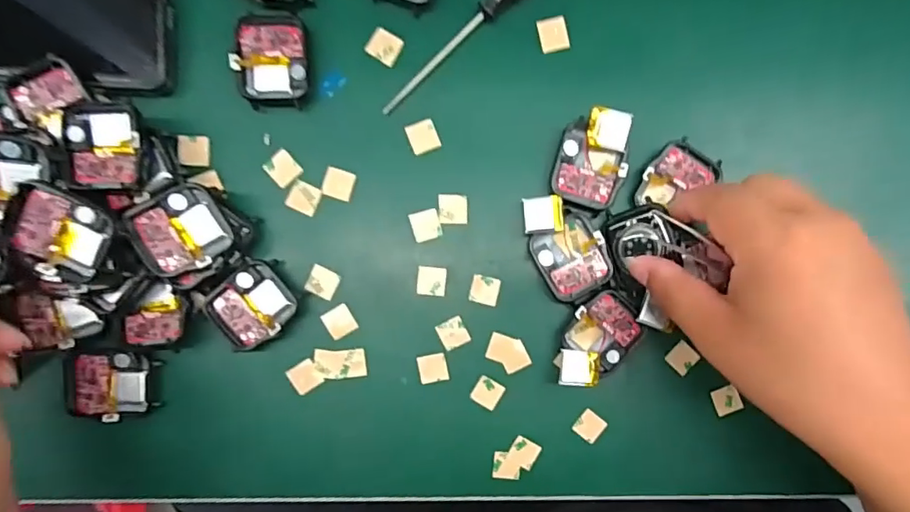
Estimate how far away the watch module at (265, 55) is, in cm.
29.2
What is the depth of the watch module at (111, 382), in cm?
29.6
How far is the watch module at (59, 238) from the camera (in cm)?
25.8
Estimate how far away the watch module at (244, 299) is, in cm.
30.0
